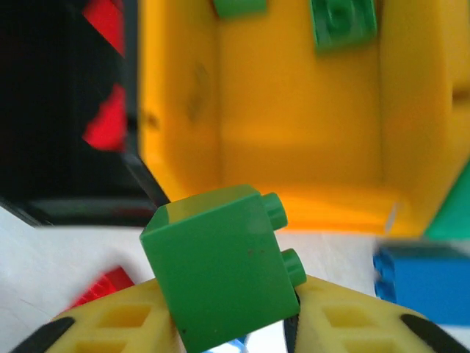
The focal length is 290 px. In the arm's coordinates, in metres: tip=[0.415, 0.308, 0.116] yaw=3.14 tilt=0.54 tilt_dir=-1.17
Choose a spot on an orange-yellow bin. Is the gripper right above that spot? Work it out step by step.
Orange-yellow bin: pixel (356, 132)
Where the gripper would land: (236, 286)
Gap right in the picture ~ 0.053 m
Gap up in the picture ~ 0.063 m
Picture right, in the arm's axes = (cos(yaw), sin(yaw)) = (cos(3.14), sin(3.14)) = (-1.000, 0.002)
Picture up, in the arm's axes = (-sin(yaw), cos(yaw)) = (-0.002, -1.000)
Move = gap right * picture right + gap up * picture up = 0.053 * (-1.000, 0.002) + 0.063 * (-0.002, -1.000) = (-0.053, -0.063) m
New position = tip + move = (0.415, 0.308) + (-0.053, -0.063) = (0.362, 0.245) m
Length of the move = sqrt((-0.053)**2 + (-0.063)**2) = 0.082 m
Lined up (within 0.02 m)? 0.082 >= 0.02, so no
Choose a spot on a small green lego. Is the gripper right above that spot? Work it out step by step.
Small green lego: pixel (228, 281)
Where the gripper would land: (236, 286)
Gap right in the picture ~ 0.005 m (measured parallel to the ground, though from here the point appears left of the landing spot)
Gap up in the picture ~ 0.011 m
Picture right, in the arm's axes = (cos(yaw), sin(yaw)) = (cos(3.14), sin(3.14)) = (-1.000, 0.002)
Picture up, in the arm's axes = (-sin(yaw), cos(yaw)) = (-0.002, -1.000)
Move = gap right * picture right + gap up * picture up = 0.005 * (-1.000, 0.002) + 0.011 * (-0.002, -1.000) = (-0.005, -0.011) m
New position = tip + move = (0.415, 0.308) + (-0.005, -0.011) = (0.410, 0.297) m
Length of the move = sqrt((-0.005)**2 + (-0.011)**2) = 0.012 m
Lined up (within 0.02 m)? 0.012 < 0.02, so yes
